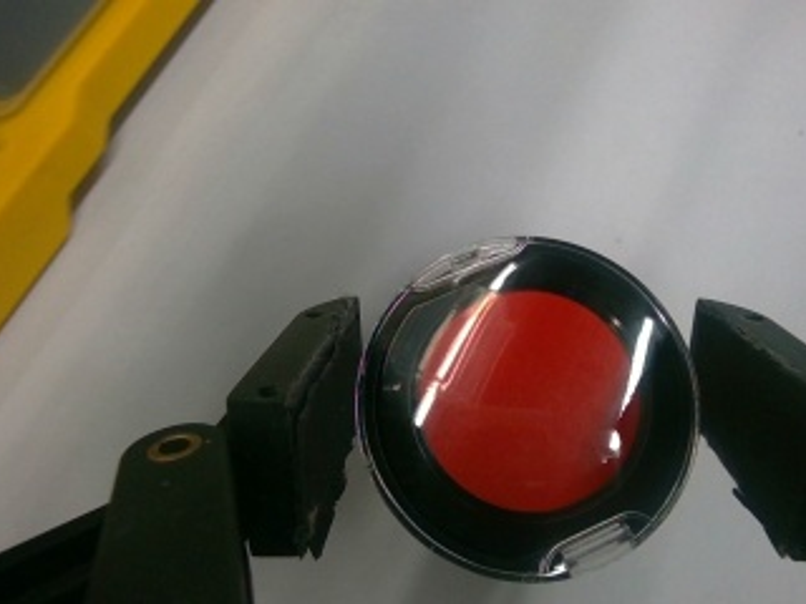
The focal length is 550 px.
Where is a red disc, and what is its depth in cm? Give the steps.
Pixel: (525, 406)
Endpoints: (416, 402), (638, 402)
Apparent size = 638 - 416 = 222 px
Physical size ≈ 3.4 cm
Distance = focal length × physical size / apparent size = 550 × 3.4 / 222 = 8.4 cm
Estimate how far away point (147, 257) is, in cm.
16.0
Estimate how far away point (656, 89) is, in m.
0.18
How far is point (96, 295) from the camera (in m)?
0.16
